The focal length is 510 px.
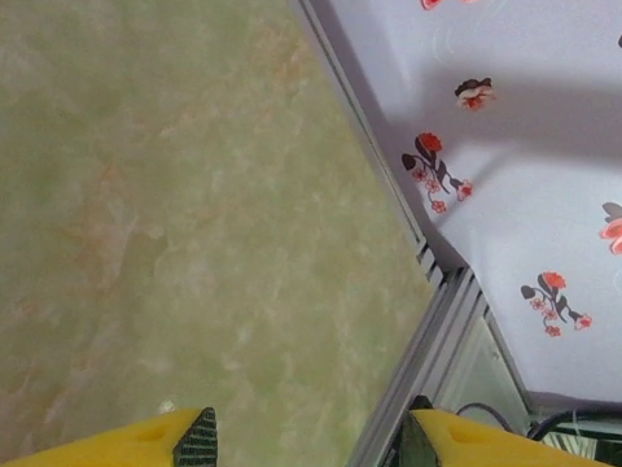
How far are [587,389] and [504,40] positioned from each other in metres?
0.53

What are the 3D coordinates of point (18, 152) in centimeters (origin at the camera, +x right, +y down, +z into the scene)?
(-17.6, -4.9, 30.2)

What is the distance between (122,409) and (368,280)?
0.957 feet

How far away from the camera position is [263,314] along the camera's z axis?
0.43 meters

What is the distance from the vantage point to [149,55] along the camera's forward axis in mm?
379

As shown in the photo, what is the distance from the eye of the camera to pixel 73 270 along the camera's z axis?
0.32 meters

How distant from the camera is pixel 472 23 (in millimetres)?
537

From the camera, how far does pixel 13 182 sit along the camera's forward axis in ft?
0.98

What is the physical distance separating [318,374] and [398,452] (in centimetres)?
14.7

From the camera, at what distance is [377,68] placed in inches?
24.33

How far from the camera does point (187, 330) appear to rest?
37.3 centimetres

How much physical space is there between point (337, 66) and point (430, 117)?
0.13 meters

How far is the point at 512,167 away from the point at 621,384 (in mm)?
371

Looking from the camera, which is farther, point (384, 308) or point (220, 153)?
point (384, 308)

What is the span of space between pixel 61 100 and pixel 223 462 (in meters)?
0.28

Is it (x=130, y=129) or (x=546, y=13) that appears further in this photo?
(x=546, y=13)

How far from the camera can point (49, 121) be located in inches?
12.54

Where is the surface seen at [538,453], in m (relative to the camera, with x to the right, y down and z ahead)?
(0.032, 0.031, 0.071)

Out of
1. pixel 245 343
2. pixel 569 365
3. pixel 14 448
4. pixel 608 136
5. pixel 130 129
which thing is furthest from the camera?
pixel 569 365

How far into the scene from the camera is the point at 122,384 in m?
0.33

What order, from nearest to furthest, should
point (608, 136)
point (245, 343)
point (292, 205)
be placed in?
point (245, 343) < point (292, 205) < point (608, 136)

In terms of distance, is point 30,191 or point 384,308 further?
point 384,308

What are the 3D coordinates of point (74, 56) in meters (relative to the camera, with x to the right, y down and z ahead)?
(-0.157, -0.118, 0.336)
